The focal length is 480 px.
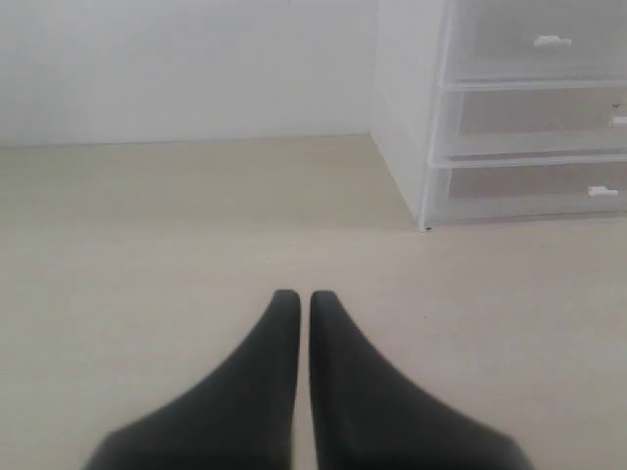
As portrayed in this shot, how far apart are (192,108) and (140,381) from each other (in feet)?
1.345

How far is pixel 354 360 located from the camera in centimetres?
8.0

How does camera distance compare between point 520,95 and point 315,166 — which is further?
point 315,166

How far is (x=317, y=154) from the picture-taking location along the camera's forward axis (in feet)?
2.128

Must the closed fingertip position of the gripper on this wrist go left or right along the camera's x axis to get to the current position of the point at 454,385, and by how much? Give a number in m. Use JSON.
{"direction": "right", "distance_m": 0.094}

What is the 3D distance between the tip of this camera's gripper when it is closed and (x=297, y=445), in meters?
0.067

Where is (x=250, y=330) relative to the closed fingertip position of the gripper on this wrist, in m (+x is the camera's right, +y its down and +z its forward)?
(-0.049, 0.059, 0.255)

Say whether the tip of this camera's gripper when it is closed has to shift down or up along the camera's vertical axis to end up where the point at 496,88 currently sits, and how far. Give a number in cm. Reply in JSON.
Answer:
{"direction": "up", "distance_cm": 14.1}

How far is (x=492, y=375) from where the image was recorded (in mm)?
332

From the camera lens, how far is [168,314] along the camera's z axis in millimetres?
393

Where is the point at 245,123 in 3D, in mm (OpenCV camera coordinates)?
(-92, -125, 672)

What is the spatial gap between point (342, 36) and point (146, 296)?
40.0cm

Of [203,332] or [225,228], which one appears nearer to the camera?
[203,332]

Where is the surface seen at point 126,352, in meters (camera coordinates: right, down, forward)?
(-0.137, 0.103, 0.361)

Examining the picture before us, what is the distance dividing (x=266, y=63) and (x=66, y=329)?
1.310 feet

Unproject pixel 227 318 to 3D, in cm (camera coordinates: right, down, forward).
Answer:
(-6.7, 8.4, 38.6)

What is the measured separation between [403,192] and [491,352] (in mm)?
228

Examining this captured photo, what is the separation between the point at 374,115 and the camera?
2.173 ft

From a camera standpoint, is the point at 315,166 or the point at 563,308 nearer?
the point at 563,308

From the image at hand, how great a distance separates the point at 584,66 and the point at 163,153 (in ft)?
1.652

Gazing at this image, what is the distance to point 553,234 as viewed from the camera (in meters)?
0.475

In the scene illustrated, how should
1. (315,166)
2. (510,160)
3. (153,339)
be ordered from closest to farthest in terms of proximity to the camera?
(153,339)
(510,160)
(315,166)

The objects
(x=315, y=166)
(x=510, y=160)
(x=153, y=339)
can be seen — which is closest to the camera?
(x=153, y=339)

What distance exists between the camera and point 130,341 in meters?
0.369

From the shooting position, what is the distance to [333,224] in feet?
1.636

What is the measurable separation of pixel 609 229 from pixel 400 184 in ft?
0.691

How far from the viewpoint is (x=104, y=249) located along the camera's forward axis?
0.473 meters
